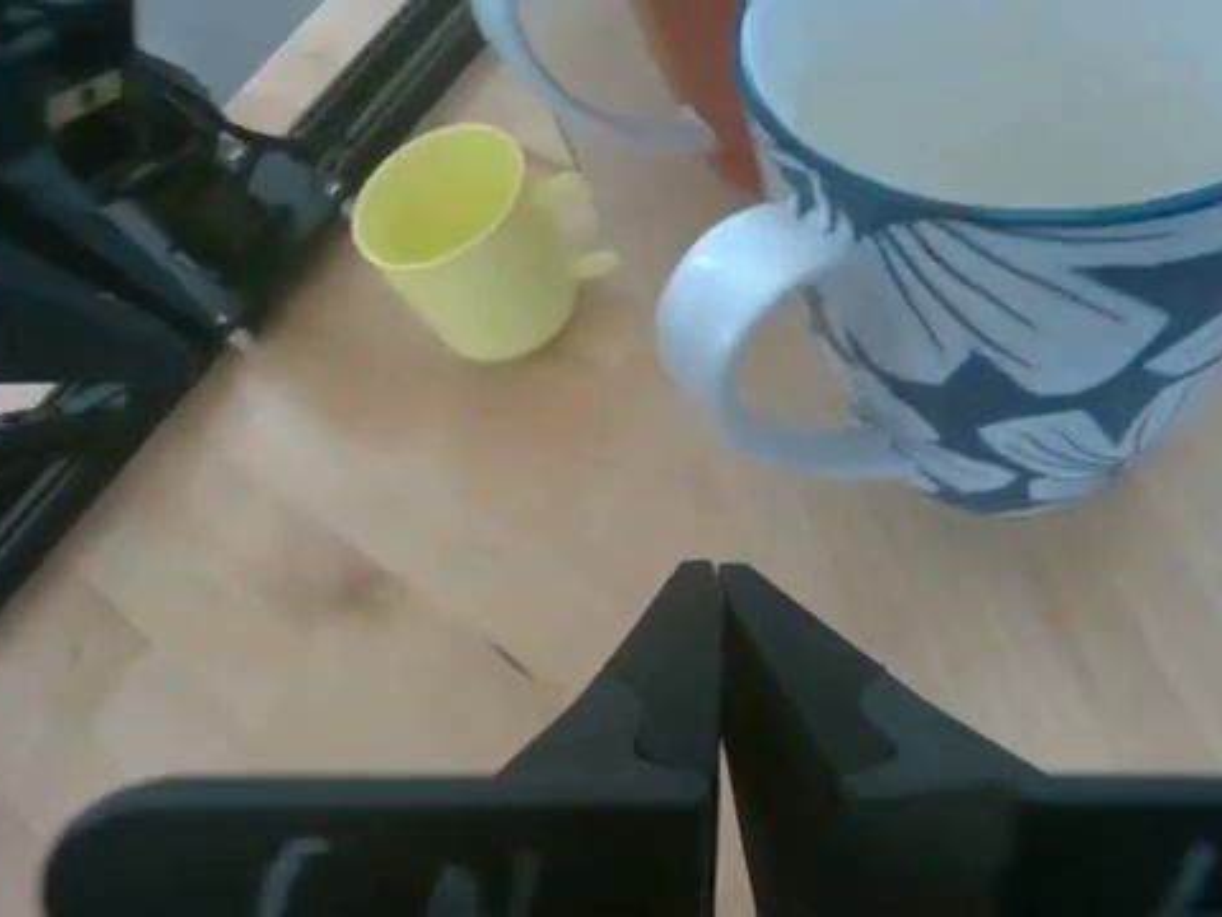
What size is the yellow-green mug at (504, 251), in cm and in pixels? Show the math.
True size ≈ 11.1 cm
Endpoints: (408, 146), (566, 320)
Size in the image = √((566 − 408)² + (320 − 146)²) = 235 px
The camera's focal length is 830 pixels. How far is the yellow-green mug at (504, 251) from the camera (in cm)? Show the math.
Distance = focal length × true size / size in the image = 830 × 11.1 / 235 = 39.2 cm
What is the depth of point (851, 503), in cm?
19.3
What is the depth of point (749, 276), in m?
0.109
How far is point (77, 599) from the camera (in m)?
0.451
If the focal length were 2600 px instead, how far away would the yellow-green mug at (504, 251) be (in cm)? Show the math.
Distance = focal length × true size / size in the image = 2600 × 11.1 / 235 = 122.8 cm
